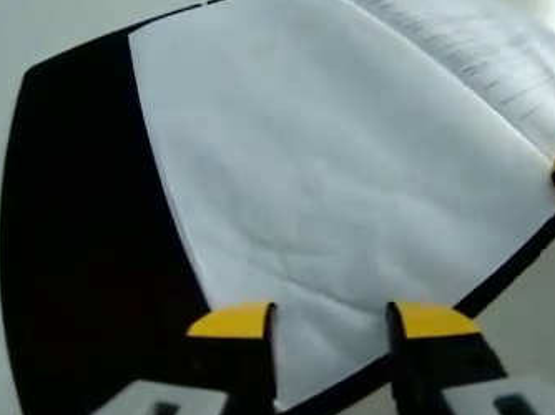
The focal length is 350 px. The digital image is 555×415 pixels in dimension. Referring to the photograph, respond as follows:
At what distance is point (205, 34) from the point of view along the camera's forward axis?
24.2 cm

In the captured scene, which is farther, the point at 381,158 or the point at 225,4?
the point at 225,4

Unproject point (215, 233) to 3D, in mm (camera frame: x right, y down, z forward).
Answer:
(-27, 12, 151)

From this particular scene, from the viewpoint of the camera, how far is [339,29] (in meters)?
0.23

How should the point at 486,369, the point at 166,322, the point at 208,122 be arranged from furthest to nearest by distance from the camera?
1. the point at 208,122
2. the point at 166,322
3. the point at 486,369

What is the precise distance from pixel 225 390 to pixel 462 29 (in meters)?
0.29

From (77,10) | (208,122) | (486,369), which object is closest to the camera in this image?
(486,369)

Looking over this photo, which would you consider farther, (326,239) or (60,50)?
(60,50)

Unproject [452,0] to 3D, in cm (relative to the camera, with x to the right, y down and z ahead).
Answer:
(16.6, -19.6, 26.2)

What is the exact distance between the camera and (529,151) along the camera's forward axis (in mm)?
156

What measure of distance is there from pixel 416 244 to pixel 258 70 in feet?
0.47

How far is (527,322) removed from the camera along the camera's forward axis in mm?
117

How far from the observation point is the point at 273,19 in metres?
0.25

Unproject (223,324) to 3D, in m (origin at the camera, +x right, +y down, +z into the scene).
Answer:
(-0.017, 0.035, 0.101)

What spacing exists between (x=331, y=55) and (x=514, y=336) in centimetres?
19.6

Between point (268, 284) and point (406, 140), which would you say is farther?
point (406, 140)

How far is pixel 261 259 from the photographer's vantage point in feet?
0.47

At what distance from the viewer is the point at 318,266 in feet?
0.46

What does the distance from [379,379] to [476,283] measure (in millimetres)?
57

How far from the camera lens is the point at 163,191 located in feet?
0.55

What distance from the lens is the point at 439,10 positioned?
9.63 inches

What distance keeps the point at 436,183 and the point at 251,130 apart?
9.8 cm

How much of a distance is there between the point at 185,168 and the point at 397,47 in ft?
0.53
